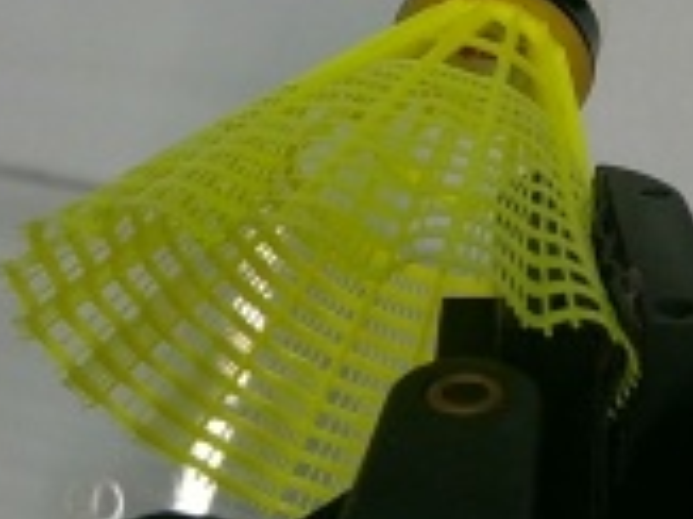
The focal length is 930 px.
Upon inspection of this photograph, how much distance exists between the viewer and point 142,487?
27.4 cm

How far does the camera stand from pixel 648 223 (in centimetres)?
9.7

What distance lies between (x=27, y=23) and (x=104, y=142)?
48mm

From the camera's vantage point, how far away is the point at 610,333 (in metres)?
0.081

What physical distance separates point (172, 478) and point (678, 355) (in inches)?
8.48

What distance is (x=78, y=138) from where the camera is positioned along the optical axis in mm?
294

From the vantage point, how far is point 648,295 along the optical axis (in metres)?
0.083

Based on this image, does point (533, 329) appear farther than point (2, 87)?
No

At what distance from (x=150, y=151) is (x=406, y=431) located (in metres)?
0.231

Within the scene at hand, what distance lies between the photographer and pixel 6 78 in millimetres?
302

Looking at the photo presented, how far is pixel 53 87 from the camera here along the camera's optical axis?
0.298 m

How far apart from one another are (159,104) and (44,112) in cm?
3.6

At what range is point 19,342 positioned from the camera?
11.35 inches

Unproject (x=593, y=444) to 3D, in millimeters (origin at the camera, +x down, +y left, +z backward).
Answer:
(16, -22, -80)

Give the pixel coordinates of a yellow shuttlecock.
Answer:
(342, 265)

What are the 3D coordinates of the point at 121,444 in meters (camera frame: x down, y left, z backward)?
(0.052, 0.062, -0.277)
